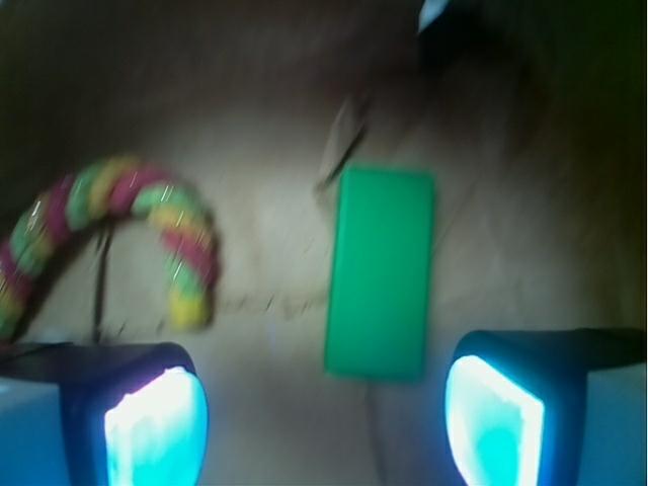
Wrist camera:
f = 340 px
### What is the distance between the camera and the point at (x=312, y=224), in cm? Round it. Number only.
12

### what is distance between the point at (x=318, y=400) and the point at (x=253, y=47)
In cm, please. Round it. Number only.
13

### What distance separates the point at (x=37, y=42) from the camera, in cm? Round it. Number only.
11

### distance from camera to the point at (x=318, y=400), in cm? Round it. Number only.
12

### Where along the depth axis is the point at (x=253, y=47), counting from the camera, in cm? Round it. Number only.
12

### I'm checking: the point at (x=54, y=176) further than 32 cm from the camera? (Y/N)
N

